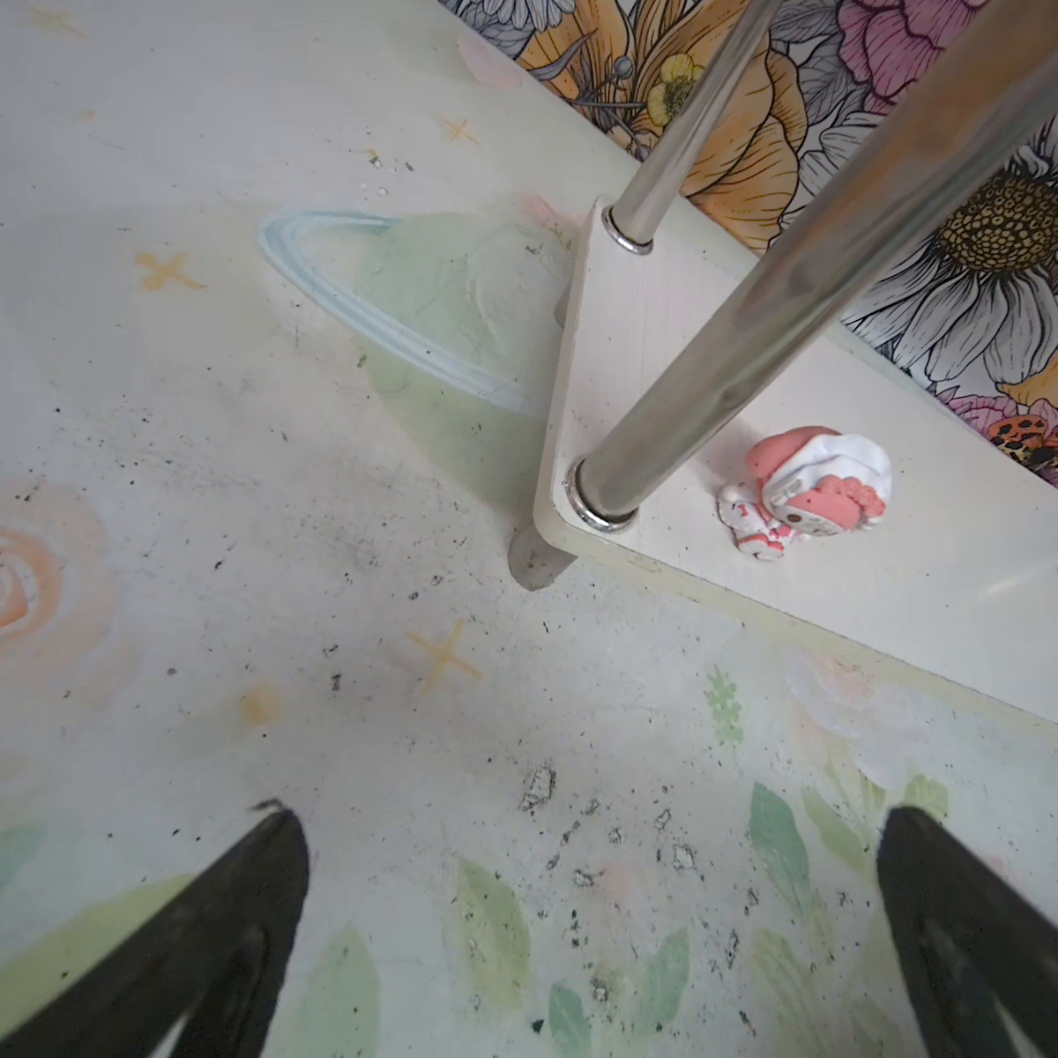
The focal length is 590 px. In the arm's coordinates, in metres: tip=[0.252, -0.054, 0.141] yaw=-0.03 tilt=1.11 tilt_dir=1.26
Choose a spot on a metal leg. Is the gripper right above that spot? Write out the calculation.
Metal leg: at (1028, 53)
Spot straight below the gripper: (389, 888)
Offset right in the image ~ 0.036 m
Offset up in the image ~ 0.107 m
Image right, in the arm's axes = (cos(yaw), sin(yaw)) = (cos(-0.03), sin(-0.03)) = (1.000, -0.030)
Image up, in the arm's axes = (-sin(yaw), cos(yaw)) = (0.030, 1.000)
Move = offset right * image right + offset up * image up = 0.036 * (1.000, -0.030) + 0.107 * (0.030, 1.000) = (0.039, 0.106) m
Target = tip + move = (0.252, -0.054) + (0.039, 0.106) = (0.291, 0.052) m
Distance to move = sqrt(0.039**2 + 0.106**2) = 0.113 m
Lined up (within 0.02 m)? 0.113 >= 0.02, so no
